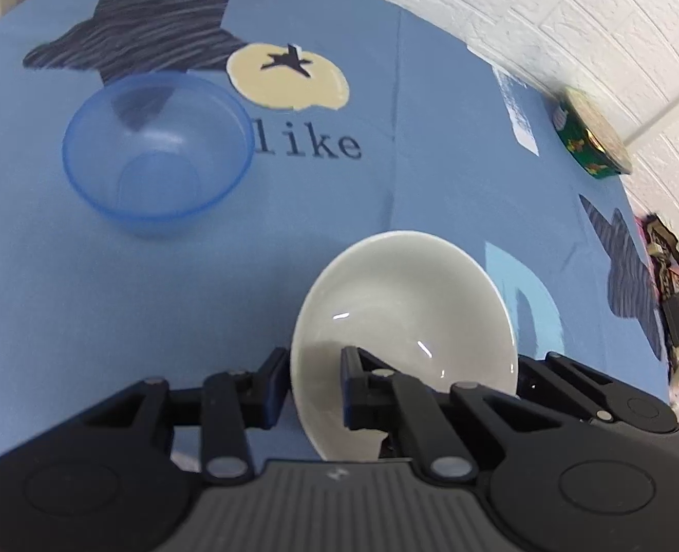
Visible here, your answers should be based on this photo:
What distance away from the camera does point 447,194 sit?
293mm

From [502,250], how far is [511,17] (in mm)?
386

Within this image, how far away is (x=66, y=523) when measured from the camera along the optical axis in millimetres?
38

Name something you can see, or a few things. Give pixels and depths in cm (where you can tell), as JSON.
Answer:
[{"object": "blue-clothed desk", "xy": [458, 168], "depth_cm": 31.4}, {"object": "clear blue bowl", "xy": [157, 152]}, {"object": "white bowl", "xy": [401, 301], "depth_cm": 18.5}]

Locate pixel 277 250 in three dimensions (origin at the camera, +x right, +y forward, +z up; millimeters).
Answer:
(-35, 215, 14)

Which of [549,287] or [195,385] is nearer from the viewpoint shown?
[195,385]

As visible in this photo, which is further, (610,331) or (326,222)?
(610,331)

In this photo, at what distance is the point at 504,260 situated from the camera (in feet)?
0.952

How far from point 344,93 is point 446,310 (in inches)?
8.36

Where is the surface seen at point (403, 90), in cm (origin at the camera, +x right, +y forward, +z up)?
(6.1, 33.5, 17.8)

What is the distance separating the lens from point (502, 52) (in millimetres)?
471

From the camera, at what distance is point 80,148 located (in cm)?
15.4

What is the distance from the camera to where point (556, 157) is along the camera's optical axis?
0.422 metres

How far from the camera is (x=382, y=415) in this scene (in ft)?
0.320

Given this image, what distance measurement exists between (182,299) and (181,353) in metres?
0.028

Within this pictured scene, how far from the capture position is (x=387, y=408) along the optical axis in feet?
0.319

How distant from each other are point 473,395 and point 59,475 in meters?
0.092

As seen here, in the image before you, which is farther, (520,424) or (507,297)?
(507,297)
